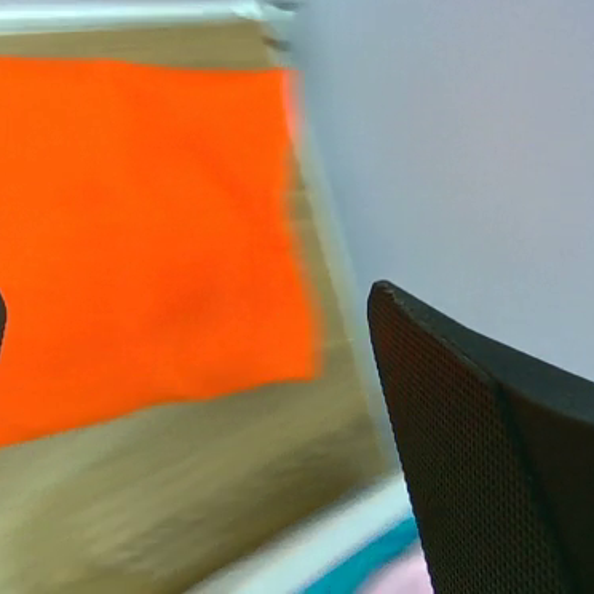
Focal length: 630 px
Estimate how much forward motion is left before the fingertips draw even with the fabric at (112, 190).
0.167 metres.

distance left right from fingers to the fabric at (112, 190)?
0.048 metres to the left.

